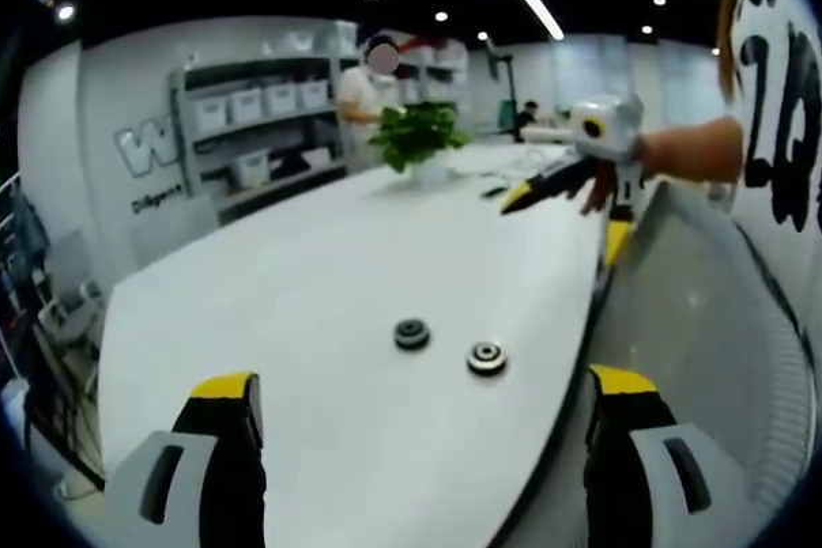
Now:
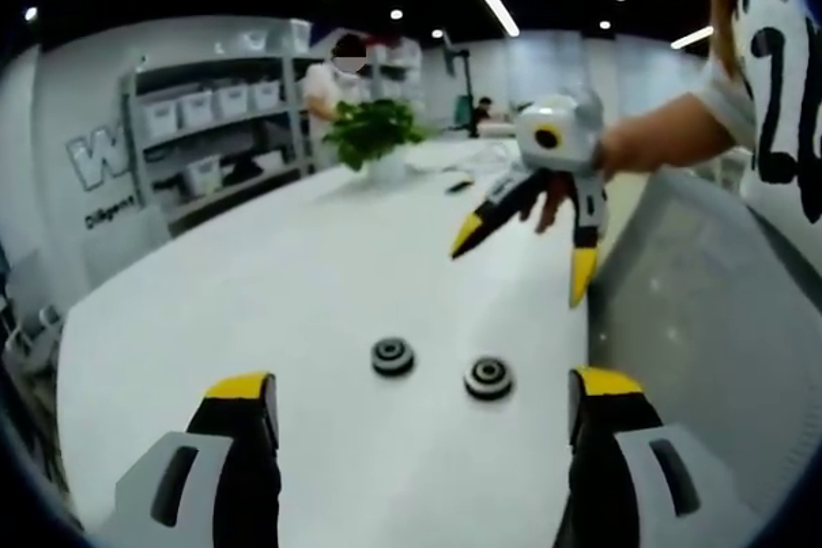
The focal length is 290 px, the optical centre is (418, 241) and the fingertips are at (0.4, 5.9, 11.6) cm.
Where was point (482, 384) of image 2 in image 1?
[481, 362]
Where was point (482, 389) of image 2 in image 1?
[481, 366]
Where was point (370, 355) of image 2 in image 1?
[392, 333]
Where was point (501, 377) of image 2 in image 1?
[497, 356]
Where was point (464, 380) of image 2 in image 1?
[466, 358]
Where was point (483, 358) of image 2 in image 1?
[485, 340]
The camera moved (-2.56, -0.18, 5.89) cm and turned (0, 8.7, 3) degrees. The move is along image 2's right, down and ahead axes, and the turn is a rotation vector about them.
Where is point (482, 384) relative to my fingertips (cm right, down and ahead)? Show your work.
Match in image 1: (481, 362)
Lens distortion: large, but it mostly cancels out here
Corrected for the turn = (481, 362) rotated by (0, -8.7, -3) degrees = (442, 357)
Disparity in x = 442 - 482 = -40 px
Pixels from centre = 442 - 418 = 24 px
Depth = (focal length * move right - pixels from centre * move ahead) / disparity = (290 * (-2.56) - 24 * 5.89) / (-40) = (-742.4 - 141.36) / (-40) = -883.76 / (-40) = 22.1 cm
Right of the camera: about 5.4 cm
Down from the camera: about 12.1 cm
Offset = (right, down, depth) - fingertips = (5.4, 12.1, 22.1) - (0.4, 5.9, 11.6) = (5.0, 6.2, 10.5) cm
If I closed now, would that point be between the fingertips? no
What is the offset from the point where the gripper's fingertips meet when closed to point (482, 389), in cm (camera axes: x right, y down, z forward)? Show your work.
Match in image 1: (481, 366)
Lens distortion: large, but it mostly cancels out here
Corrected for the turn = (481, 366) rotated by (0, -8.7, -3) degrees = (442, 361)
Disparity in x = 442 - 482 = -40 px
Pixels from centre = 442 - 418 = 24 px
Depth = (focal length * move right - pixels from centre * move ahead) / disparity = (290 * (-2.56) - 24 * 5.89) / (-40) = (-742.4 - 141.36) / (-40) = -883.76 / (-40) = 22.1 cm
Right of the camera: about 5.4 cm
Down from the camera: about 12.7 cm
Offset = (right, down, depth) - fingertips = (5.4, 12.7, 22.1) - (0.4, 5.9, 11.6) = (5.0, 6.8, 10.5) cm
If I closed now, would that point be between the fingertips? no
